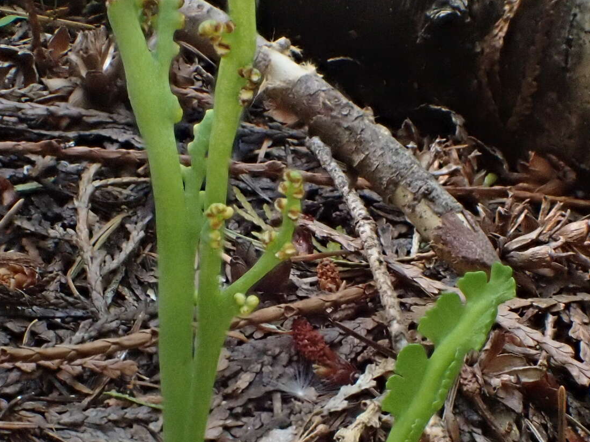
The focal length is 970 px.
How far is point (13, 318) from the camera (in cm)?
15.1
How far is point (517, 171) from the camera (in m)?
0.210
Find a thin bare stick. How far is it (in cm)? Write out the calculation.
Location: (367, 243)
Edge pixels: (316, 137), (406, 343)
Size in the image = √((406 - 316)² + (343 - 137)²) = 225 px
Real size ≈ 3.7 cm
Distance = focal length · real size / size in the image = 970 · 3.7 / 225 = 16.0 cm
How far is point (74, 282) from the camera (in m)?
0.161
